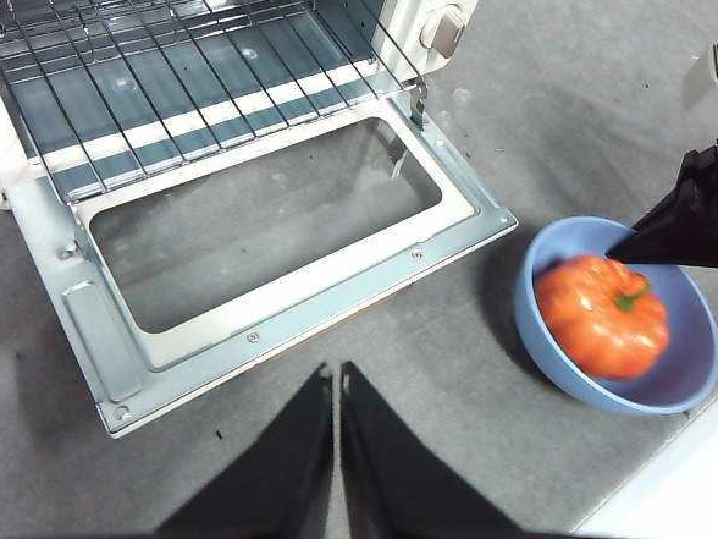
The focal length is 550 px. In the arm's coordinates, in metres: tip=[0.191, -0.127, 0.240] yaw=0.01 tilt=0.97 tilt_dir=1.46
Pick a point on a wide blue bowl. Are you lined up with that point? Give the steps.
Wide blue bowl: pixel (547, 259)
Spot straight below the gripper: (274, 531)
Error right in the image ≈ 0.190 m
Error up in the image ≈ 0.179 m
Image right, in the arm's axes = (cos(yaw), sin(yaw)) = (cos(0.01), sin(0.01)) = (1.000, 0.010)
Image up, in the arm's axes = (-sin(yaw), cos(yaw)) = (-0.010, 1.000)
Move = error right × image right + error up × image up = 0.190 × (1.000, 0.010) + 0.179 × (-0.010, 1.000) = (0.188, 0.181) m
Goal = tip + move = (0.191, -0.127) + (0.188, 0.181) = (0.379, 0.054) m
Length of the move = √(0.188² + 0.181²) = 0.261 m
Lined up (within 0.02 m)? 0.261 ≥ 0.02, so no
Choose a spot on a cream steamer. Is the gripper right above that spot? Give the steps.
Cream steamer: pixel (438, 3)
Spot straight below the gripper: (274, 531)
Error right in the image ≈ 0.093 m
Error up in the image ≈ 0.334 m
Image right, in the arm's axes = (cos(yaw), sin(yaw)) = (cos(0.01), sin(0.01)) = (1.000, 0.010)
Image up, in the arm's axes = (-sin(yaw), cos(yaw)) = (-0.010, 1.000)
Move = error right × image right + error up × image up = 0.093 × (1.000, 0.010) + 0.334 × (-0.010, 1.000) = (0.090, 0.335) m
Goal = tip + move = (0.191, -0.127) + (0.090, 0.335) = (0.281, 0.208) m
Length of the move = √(0.090² + 0.335²) = 0.347 m
Lined up (within 0.02 m)? 0.347 ≥ 0.02, so no
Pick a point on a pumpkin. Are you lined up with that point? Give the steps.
Pumpkin: pixel (597, 312)
Spot straight below the gripper: (274, 531)
Error right in the image ≈ 0.198 m
Error up in the image ≈ 0.124 m
Image right, in the arm's axes = (cos(yaw), sin(yaw)) = (cos(0.01), sin(0.01)) = (1.000, 0.010)
Image up, in the arm's axes = (-sin(yaw), cos(yaw)) = (-0.010, 1.000)
Move = error right × image right + error up × image up = 0.198 × (1.000, 0.010) + 0.124 × (-0.010, 1.000) = (0.197, 0.126) m
Goal = tip + move = (0.191, -0.127) + (0.197, 0.126) = (0.388, -0.001) m
Length of the move = √(0.197² + 0.126²) = 0.234 m
Lined up (within 0.02 m)? 0.234 ≥ 0.02, so no
